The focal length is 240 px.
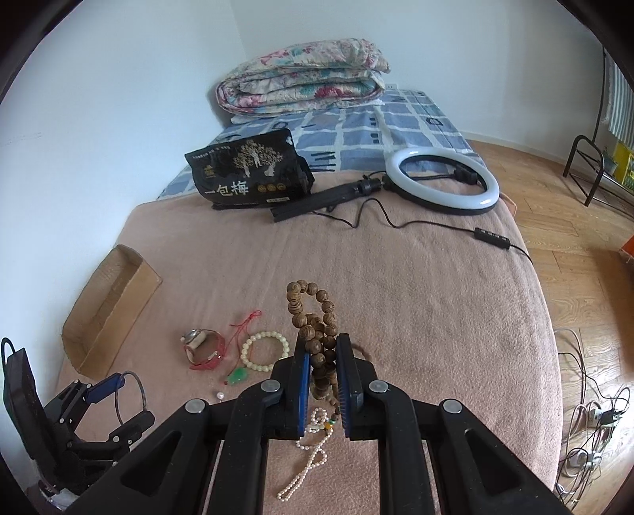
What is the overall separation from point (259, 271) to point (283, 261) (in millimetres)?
41

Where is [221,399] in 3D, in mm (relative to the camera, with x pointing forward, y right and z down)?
(262, -123, 157)

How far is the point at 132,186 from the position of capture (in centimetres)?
57.5

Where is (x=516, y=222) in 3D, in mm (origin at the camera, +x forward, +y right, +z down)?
(766, 840, -226)

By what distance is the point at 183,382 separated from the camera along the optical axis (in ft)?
0.918

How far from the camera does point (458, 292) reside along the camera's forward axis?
29.5cm

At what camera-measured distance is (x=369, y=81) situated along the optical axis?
2.449ft

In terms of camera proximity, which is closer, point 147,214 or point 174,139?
point 147,214

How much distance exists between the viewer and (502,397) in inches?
7.90

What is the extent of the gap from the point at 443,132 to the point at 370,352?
0.766 m

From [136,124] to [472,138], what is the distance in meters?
1.824

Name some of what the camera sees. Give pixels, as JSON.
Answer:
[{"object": "brown wooden bead necklace", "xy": [317, 317]}]

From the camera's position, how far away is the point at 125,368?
0.302 meters

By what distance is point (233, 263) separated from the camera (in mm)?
396

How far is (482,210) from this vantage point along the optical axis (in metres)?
0.365

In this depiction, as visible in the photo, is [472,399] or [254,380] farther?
[254,380]

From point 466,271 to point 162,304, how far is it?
0.502 m

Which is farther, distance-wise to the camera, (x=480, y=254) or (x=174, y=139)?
(x=174, y=139)
